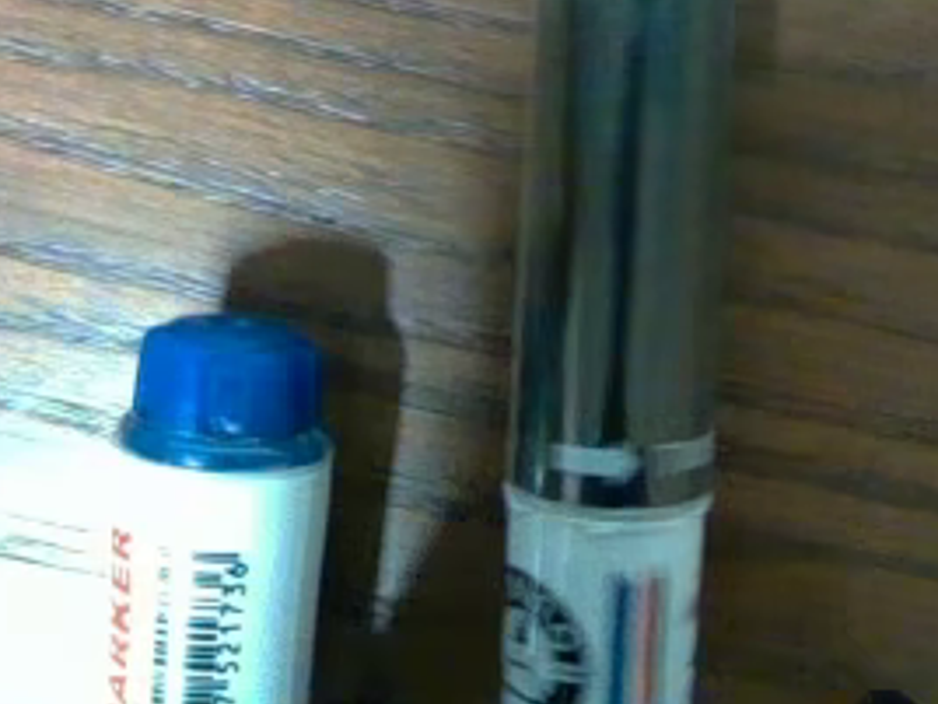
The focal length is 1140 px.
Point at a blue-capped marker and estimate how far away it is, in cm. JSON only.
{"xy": [215, 537], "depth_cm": 7.9}
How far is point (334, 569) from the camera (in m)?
0.096
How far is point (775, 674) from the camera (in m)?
0.098
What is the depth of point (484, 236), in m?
0.090
